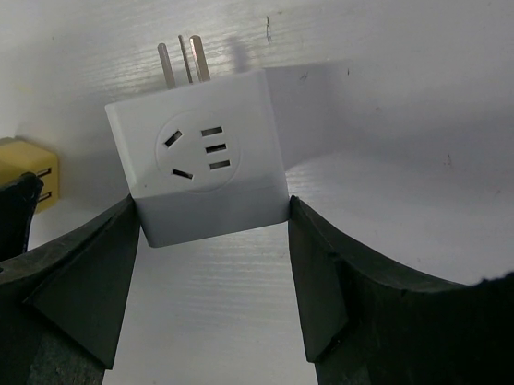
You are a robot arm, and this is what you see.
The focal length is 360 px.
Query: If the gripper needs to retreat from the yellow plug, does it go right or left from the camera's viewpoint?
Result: right
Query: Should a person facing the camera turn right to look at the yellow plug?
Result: yes
